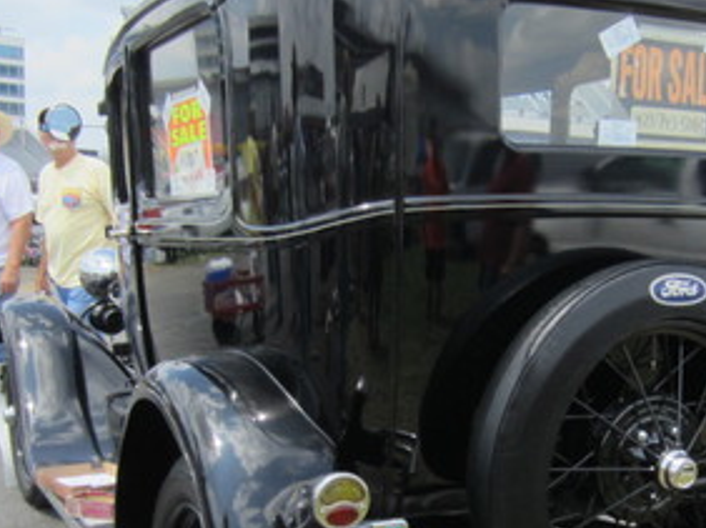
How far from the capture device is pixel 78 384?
452 centimetres

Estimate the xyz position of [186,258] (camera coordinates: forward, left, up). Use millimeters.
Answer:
(3285, 488, 11)

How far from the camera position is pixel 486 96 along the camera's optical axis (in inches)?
94.6

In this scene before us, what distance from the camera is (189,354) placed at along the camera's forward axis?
3.38 meters

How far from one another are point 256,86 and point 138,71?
126cm

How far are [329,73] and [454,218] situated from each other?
16.4 inches

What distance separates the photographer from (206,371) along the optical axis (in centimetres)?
273

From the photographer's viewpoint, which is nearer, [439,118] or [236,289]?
[439,118]

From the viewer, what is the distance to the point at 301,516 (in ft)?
7.41

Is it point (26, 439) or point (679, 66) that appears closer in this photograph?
point (679, 66)

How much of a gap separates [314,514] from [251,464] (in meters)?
0.23

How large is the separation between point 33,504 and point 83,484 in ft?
4.05

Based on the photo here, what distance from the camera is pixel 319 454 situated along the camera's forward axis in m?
2.41

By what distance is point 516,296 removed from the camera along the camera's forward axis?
245cm

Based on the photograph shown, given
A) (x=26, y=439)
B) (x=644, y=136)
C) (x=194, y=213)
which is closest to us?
(x=644, y=136)

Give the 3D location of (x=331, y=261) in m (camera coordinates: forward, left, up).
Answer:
(2.43, 0.05, 0.00)

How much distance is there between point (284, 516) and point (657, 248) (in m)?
1.11

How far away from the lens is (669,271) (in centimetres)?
228

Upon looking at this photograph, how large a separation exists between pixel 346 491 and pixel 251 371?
0.58 metres

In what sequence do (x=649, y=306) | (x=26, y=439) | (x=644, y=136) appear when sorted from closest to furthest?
(x=649, y=306), (x=644, y=136), (x=26, y=439)

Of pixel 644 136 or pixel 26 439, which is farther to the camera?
pixel 26 439

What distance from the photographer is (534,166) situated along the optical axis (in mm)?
2449

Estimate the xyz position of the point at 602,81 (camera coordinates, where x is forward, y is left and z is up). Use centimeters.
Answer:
(262, -61, 45)
